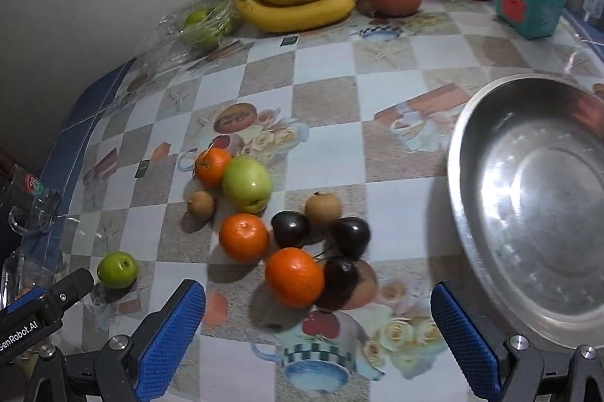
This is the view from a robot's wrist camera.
<question>Of the right or left border of the picture, which does the steel bowl at (558, 205) sit away from?</question>
<answer>left</answer>
<question>Is there more horizontal room between the teal box at (515, 2) and the right edge of the photo than between it and the left edge?</question>
<answer>no</answer>
